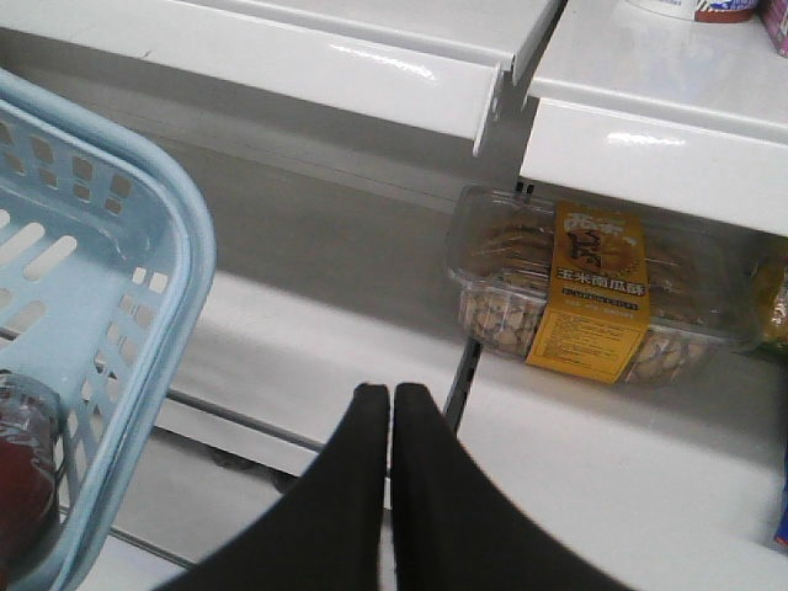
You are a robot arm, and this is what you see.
If the gripper is at the image centre, which way, right or left, must it move in the image to reach the basket located at column 107, row 249?
Left.
Is there more horizontal room between the basket located at column 107, row 249 and the left edge of the photo than between it and the right edge?
No.
